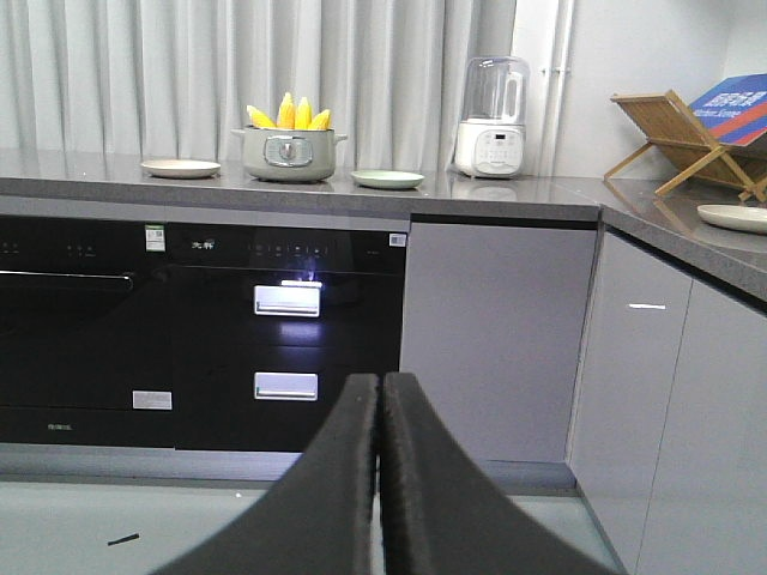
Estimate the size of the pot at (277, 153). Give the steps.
Real size: about 23.9 cm
Edges: (242, 152), (335, 156)
Apparent size = sqrt((335 - 242)^2 + (156 - 152)^2) = 93 px
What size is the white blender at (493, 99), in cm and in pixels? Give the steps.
Real size: about 36.4 cm
Edges: (488, 176), (496, 56)
Apparent size = sqrt((496 - 488)^2 + (176 - 56)^2) = 120 px
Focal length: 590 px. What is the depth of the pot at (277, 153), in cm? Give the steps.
Depth = focal length * real size / apparent size = 590 * 23.9 / 93 = 151.6 cm
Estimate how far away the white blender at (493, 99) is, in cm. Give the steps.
Depth = focal length * real size / apparent size = 590 * 36.4 / 120 = 179.0 cm
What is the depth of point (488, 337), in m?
1.536
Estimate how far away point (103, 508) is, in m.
1.528
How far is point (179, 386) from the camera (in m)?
1.559
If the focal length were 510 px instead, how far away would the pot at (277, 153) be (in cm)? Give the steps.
Depth = focal length * real size / apparent size = 510 * 23.9 / 93 = 131.1 cm
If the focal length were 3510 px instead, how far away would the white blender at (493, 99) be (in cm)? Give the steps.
Depth = focal length * real size / apparent size = 3510 * 36.4 / 120 = 1064.7 cm
